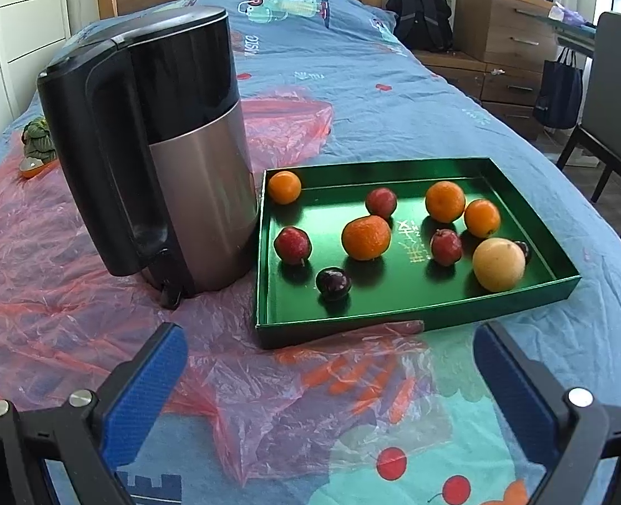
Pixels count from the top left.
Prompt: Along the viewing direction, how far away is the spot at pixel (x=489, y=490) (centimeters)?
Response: 16.4 centimeters

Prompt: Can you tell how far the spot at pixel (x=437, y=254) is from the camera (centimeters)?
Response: 30.5 centimeters

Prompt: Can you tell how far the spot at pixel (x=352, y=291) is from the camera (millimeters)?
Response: 301 millimeters

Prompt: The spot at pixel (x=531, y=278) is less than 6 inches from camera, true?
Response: no

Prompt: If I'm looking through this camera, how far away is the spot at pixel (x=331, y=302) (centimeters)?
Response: 29.4 centimeters

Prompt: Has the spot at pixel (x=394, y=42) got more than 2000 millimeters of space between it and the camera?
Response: no

